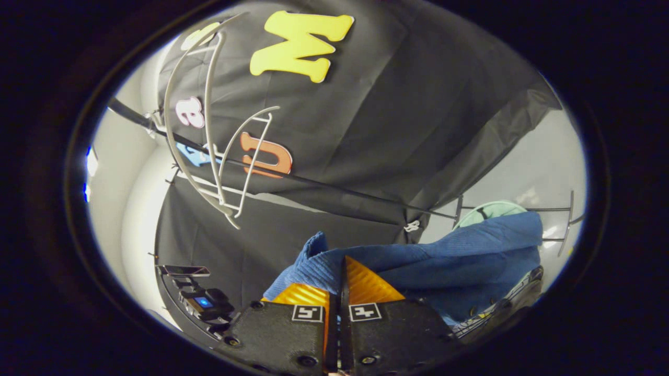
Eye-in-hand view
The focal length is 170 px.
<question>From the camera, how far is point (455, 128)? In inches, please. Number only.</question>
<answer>21.2</answer>
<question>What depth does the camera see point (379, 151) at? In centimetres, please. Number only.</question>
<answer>64.4</answer>
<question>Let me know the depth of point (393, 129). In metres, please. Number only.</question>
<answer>0.572</answer>
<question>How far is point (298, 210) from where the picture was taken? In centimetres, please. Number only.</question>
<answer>105.5</answer>
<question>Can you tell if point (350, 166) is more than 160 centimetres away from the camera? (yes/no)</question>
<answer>No.</answer>
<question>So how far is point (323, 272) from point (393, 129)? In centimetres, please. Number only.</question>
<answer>61.9</answer>
